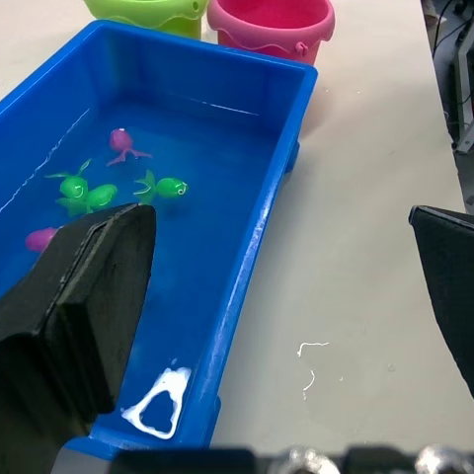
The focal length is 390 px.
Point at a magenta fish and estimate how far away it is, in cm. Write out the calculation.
Position in the image: (39, 239)
Opposite edges: (32, 250), (45, 228)
Size in the image = √((45 - 32)² + (250 - 228)²) = 26 px
Physical size ≈ 1.6 cm
Depth = focal length × physical size / size in the image = 390 × 1.6 / 26 = 24.0 cm
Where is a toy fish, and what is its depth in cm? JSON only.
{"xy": [168, 188], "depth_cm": 27.5}
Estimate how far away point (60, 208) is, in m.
0.27
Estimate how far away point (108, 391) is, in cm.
6.8
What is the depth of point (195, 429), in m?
0.15
